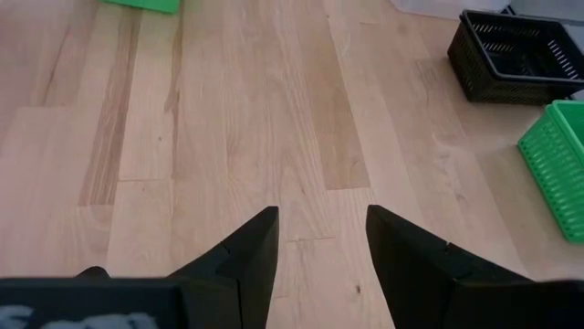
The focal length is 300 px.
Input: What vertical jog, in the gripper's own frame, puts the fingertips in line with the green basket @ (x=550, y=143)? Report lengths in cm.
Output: Down: 3.0 cm
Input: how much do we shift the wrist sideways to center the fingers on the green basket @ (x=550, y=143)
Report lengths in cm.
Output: Right: 26.2 cm
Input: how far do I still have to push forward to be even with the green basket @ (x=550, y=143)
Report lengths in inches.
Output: 8.1 in
